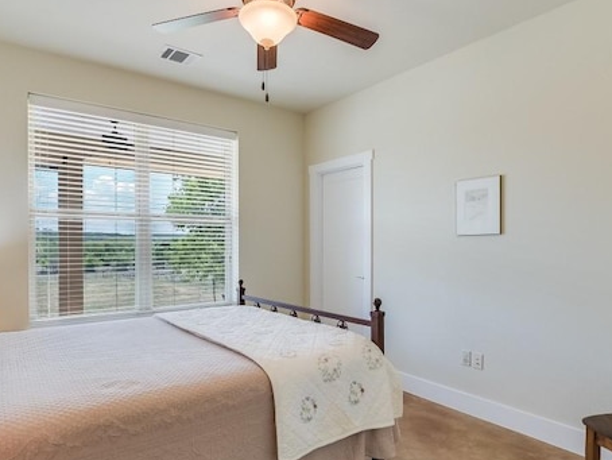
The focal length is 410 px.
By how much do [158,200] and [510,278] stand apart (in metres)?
2.96

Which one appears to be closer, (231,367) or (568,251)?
(231,367)

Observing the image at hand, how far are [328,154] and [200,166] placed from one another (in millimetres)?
1360

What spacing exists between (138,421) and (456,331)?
8.47 feet

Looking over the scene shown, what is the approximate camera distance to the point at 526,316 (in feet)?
9.33

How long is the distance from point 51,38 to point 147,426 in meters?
2.87

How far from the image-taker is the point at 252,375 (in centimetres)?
168

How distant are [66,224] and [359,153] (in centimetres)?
269

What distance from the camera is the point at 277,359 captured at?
1.80 m

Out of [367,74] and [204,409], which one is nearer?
[204,409]

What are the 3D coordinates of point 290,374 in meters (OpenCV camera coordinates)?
(-0.07, 0.63, 1.74)

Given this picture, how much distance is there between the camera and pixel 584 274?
259cm

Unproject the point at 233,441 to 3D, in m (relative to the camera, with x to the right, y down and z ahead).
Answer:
(-0.29, 0.84, 1.57)

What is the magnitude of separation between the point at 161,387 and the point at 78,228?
7.48 ft

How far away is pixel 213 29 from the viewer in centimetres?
284

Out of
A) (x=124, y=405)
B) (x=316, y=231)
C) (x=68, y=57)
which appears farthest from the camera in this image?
(x=316, y=231)

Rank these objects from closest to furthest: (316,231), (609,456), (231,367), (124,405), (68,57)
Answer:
(124,405), (231,367), (609,456), (68,57), (316,231)

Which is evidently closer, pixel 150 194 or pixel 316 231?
pixel 150 194

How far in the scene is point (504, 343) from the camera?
9.67 ft

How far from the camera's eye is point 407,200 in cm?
362

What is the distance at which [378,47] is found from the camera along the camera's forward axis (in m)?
3.17

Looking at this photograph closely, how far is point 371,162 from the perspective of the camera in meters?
3.92

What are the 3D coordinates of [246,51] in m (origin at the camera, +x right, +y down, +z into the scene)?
(-0.47, -1.38, 3.18)
